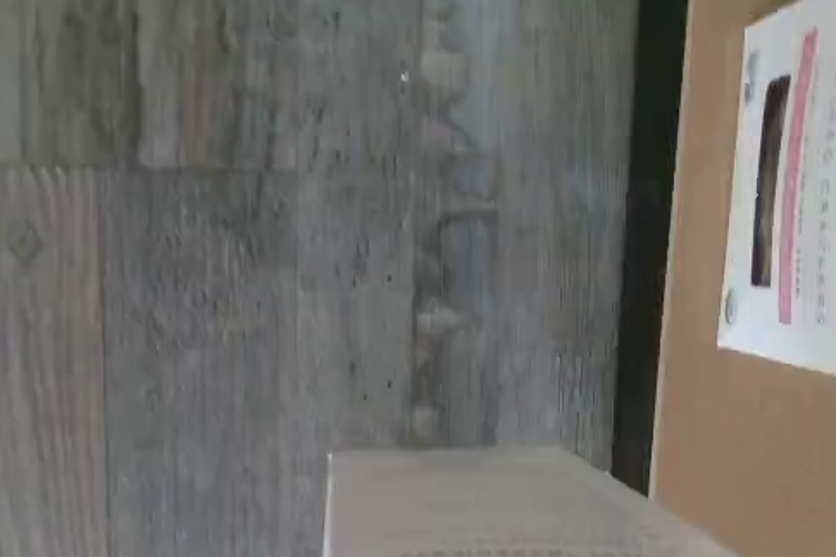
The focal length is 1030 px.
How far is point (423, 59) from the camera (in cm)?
46.3
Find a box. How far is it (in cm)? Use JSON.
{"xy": [783, 306], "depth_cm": 35.2}
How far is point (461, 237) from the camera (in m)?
0.476
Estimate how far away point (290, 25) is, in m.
0.461
